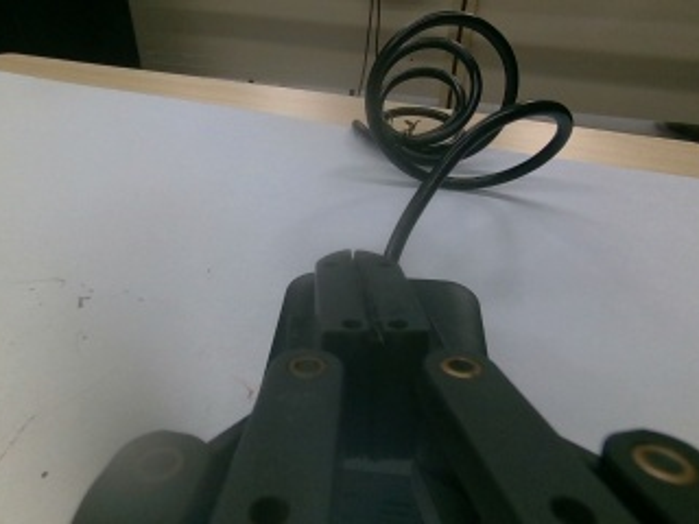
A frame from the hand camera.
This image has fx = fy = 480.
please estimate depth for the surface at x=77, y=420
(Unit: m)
The camera sees the surface at x=77, y=420 at a depth of 0.175 metres.
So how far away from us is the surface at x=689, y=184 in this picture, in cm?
Seen from the camera, the surface at x=689, y=184 lies at a depth of 30.6 centimetres.
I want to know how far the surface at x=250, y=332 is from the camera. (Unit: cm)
The z-distance from the camera to the surface at x=250, y=332 is 21.0 centimetres.
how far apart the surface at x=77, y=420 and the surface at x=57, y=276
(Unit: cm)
From the surface at x=77, y=420 to the surface at x=57, y=276 it is 9.3 centimetres.
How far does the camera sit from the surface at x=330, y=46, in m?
Seen from the camera, the surface at x=330, y=46 lies at a depth of 1.360 metres.
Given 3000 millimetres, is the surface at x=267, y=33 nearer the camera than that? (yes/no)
Yes
